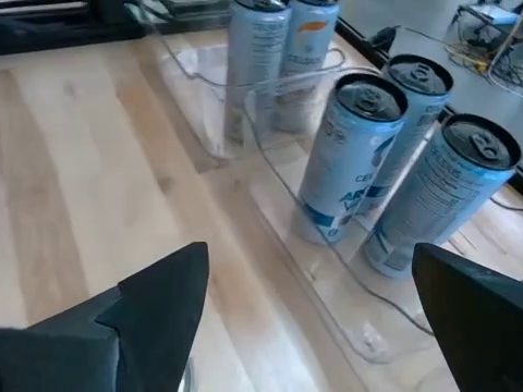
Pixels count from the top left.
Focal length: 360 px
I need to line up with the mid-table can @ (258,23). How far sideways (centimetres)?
Close to 2.7 cm to the left.

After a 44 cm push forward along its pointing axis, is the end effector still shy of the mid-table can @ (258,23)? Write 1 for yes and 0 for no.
0

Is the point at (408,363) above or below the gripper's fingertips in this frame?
In the frame, the point at (408,363) is below the gripper's fingertips.

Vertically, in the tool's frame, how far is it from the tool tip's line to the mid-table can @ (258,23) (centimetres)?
Go 9.1 cm up.

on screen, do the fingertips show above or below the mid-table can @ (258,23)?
In the picture, the fingertips are below the mid-table can @ (258,23).

